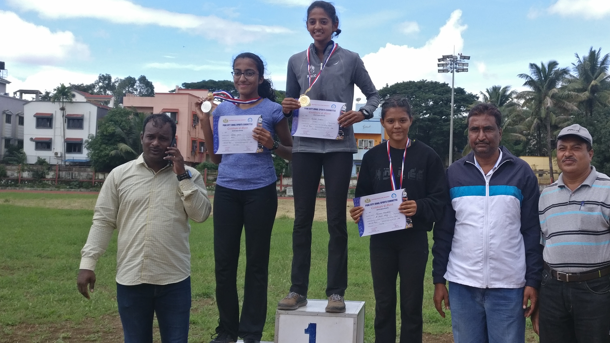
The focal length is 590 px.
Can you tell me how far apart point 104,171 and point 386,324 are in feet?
134

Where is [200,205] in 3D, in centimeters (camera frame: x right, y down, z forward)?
(-68, 23, 399)

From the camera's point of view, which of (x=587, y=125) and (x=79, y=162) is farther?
(x=79, y=162)

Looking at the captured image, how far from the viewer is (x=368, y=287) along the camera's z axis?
29.5 ft

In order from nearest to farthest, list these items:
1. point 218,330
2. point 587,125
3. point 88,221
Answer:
point 218,330
point 88,221
point 587,125

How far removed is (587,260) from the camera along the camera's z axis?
10.4ft

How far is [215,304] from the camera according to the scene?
8297 mm

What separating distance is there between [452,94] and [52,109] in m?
32.4

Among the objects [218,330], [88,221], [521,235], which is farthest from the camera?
[88,221]

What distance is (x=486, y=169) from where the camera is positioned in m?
3.64

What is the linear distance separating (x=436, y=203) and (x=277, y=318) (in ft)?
4.19

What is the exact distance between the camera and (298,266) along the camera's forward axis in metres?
4.06

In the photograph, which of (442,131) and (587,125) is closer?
(587,125)

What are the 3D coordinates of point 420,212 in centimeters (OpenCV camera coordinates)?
(71, 26, 359)

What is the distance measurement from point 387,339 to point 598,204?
5.06 ft

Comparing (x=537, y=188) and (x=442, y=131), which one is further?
(x=442, y=131)

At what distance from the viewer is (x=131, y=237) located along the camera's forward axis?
395cm

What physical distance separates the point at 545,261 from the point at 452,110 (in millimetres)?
35187

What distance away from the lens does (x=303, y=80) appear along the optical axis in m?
4.18

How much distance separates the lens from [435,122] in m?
55.8

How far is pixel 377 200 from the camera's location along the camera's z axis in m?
3.67

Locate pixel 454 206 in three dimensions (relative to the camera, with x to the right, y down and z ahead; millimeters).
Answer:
(949, 221, 3668)

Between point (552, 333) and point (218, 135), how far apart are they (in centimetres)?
249
